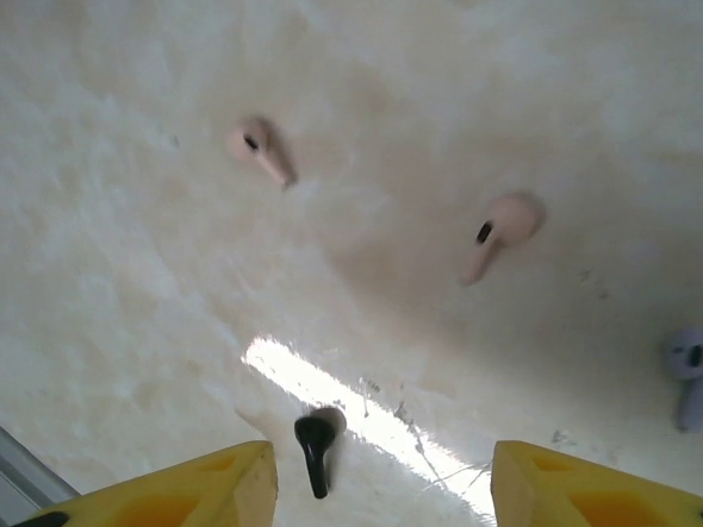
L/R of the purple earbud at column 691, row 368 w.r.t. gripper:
Right
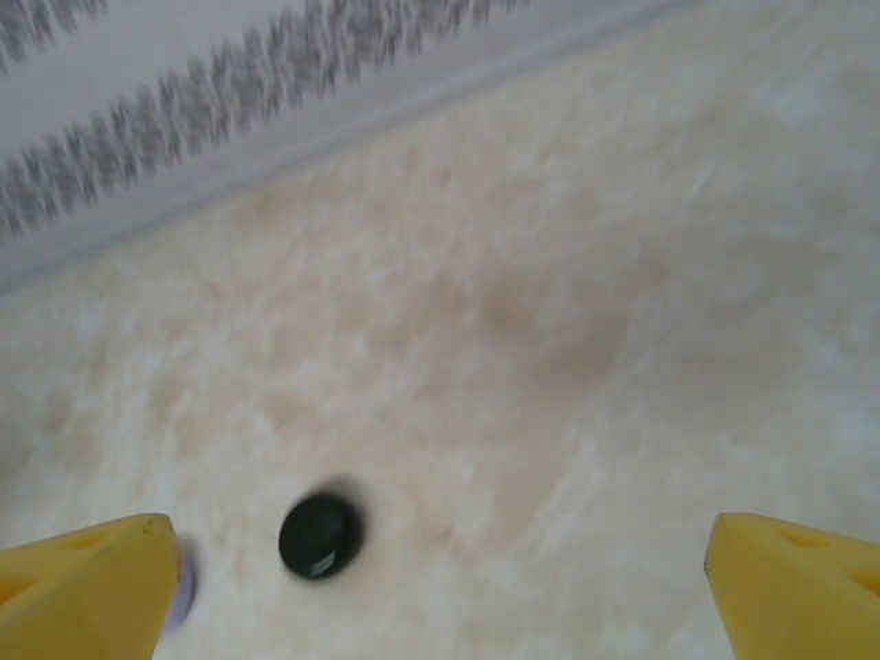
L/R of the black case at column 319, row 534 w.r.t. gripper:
Left
